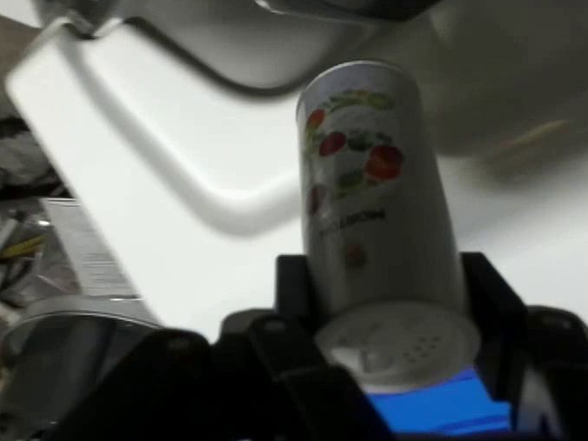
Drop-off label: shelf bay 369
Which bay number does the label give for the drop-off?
Bay 369
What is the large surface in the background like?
Smooth and white, with moulded edges
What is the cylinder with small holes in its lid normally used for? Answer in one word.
Seasoning
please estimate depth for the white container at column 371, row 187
6.1 inches.
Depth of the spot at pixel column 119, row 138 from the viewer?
14.6 inches.
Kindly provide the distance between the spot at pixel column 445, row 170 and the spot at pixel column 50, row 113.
9.7 inches.
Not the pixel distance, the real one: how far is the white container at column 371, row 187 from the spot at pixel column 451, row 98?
5.6 inches.
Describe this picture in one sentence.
A black gripper holds a pale cylindrical shaker, printed with colourful fruit or vegetable pictures, with its perforated lid facing down.
